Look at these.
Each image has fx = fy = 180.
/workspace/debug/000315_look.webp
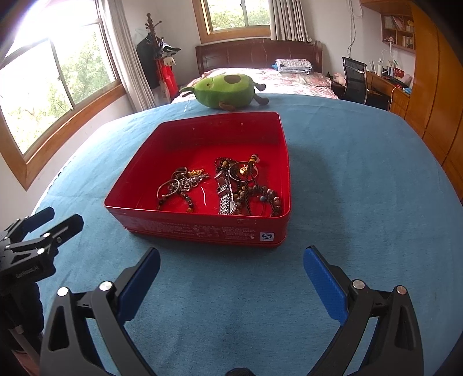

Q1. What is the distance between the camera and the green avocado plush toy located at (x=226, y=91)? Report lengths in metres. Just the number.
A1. 0.437

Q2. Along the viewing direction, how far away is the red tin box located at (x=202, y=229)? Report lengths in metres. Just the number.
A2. 0.198

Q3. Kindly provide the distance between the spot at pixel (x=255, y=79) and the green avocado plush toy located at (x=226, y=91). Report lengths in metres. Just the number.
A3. 1.705

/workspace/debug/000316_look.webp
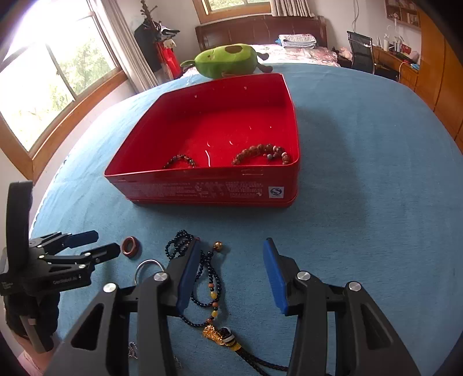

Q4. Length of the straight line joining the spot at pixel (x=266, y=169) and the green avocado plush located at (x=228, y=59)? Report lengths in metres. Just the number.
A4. 0.421

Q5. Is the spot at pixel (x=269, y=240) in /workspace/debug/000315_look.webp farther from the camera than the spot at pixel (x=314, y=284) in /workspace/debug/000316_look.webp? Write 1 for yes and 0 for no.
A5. 1

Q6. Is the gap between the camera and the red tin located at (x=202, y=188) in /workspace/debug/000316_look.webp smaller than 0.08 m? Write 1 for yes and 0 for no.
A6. 0

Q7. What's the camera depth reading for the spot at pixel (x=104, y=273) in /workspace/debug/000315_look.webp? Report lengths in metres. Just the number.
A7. 0.212

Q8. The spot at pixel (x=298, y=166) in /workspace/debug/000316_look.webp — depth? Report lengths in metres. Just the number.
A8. 0.146

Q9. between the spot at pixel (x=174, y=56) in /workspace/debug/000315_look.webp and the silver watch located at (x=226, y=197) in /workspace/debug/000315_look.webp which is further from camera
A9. spot at pixel (x=174, y=56) in /workspace/debug/000315_look.webp

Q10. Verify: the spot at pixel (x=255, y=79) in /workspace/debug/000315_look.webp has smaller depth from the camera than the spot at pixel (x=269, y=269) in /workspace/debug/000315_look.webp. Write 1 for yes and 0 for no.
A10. 0

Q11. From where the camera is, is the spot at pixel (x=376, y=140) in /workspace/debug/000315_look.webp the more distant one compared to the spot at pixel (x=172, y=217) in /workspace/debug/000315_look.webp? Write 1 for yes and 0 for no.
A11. 1

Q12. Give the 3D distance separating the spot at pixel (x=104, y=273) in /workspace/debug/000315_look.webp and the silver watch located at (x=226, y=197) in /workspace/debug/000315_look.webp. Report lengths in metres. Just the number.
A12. 0.234

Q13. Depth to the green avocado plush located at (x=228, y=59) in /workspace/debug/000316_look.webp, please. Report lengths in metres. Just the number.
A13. 0.378

